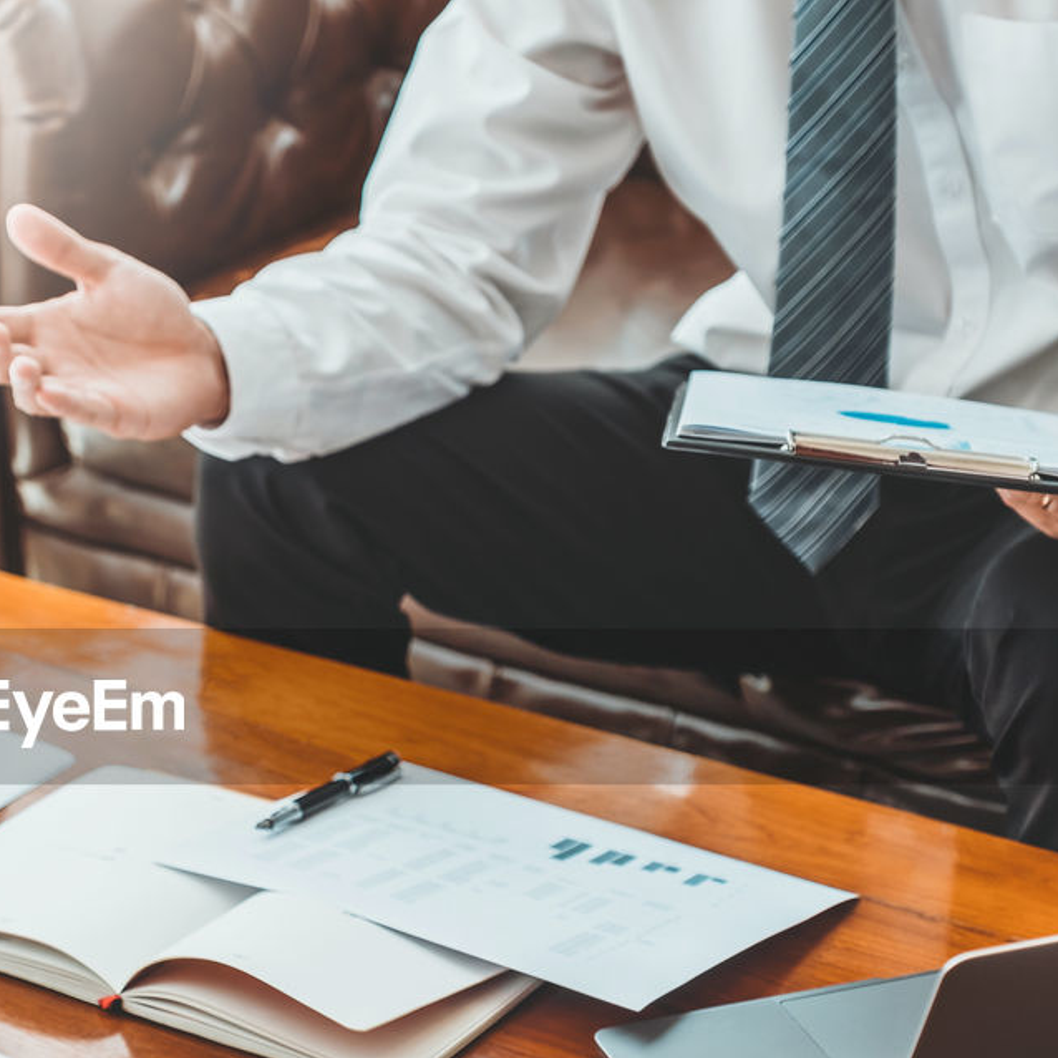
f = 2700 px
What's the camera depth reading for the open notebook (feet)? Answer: around 4.6ft
